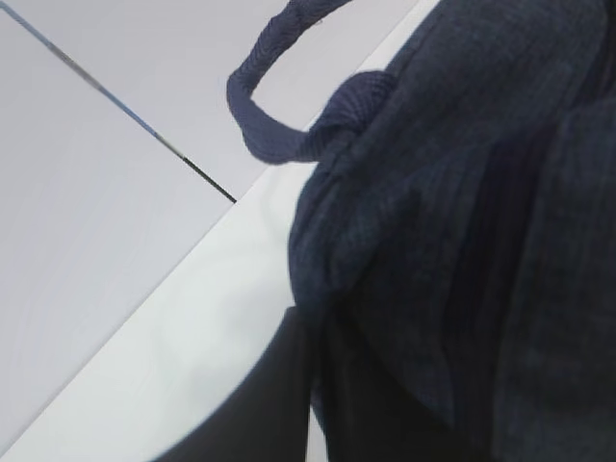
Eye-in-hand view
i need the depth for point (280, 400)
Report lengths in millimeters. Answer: 77 mm.
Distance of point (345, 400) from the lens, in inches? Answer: Point (345, 400) sits about 3.0 in away.
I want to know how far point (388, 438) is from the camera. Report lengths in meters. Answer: I'd say 0.067 m.
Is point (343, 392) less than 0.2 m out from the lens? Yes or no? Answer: Yes.
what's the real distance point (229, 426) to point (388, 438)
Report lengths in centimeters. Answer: They're about 2.3 cm apart.
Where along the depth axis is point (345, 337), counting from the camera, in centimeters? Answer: 9.9 cm or so.
